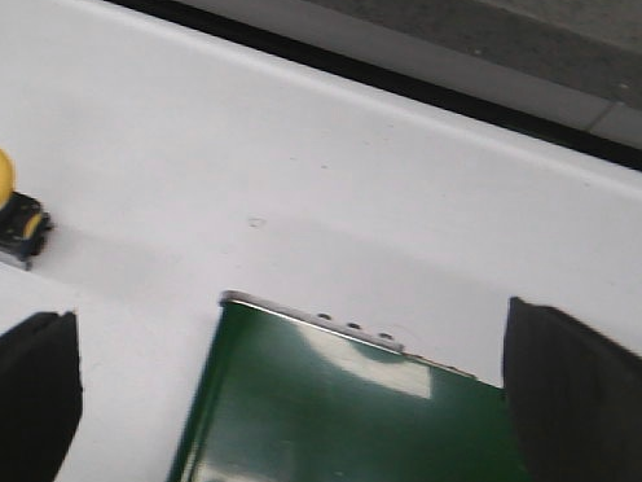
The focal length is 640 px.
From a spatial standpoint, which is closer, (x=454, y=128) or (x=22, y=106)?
(x=22, y=106)

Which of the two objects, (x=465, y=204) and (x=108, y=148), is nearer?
(x=108, y=148)

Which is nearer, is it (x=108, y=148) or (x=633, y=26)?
(x=633, y=26)

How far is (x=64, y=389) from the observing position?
9.9 centimetres

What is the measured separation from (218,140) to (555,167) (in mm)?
215

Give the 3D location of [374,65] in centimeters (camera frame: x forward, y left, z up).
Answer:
(41.3, -3.5, 11.4)

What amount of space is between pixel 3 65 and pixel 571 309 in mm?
368

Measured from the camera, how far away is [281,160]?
385mm

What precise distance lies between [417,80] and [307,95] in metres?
0.07

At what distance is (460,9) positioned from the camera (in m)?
0.34

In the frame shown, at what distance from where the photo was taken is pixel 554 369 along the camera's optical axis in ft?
0.32

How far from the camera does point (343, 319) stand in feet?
1.17

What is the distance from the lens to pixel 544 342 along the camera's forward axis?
9.9 cm

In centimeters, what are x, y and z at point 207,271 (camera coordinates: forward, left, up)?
(35.1, 6.3, -1.7)

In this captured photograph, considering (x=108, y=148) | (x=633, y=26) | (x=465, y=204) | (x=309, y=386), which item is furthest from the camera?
(x=465, y=204)

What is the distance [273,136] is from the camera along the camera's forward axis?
391 mm

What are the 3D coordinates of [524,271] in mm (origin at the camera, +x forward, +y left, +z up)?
(385, -120, -18)

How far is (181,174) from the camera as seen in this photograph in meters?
0.37

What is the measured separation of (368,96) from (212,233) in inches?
5.49

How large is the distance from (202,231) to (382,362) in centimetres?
13.7

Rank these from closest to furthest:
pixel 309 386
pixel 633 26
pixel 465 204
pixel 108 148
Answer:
pixel 309 386
pixel 633 26
pixel 108 148
pixel 465 204

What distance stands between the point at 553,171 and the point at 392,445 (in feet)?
0.74

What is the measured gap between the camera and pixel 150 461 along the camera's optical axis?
1.026ft
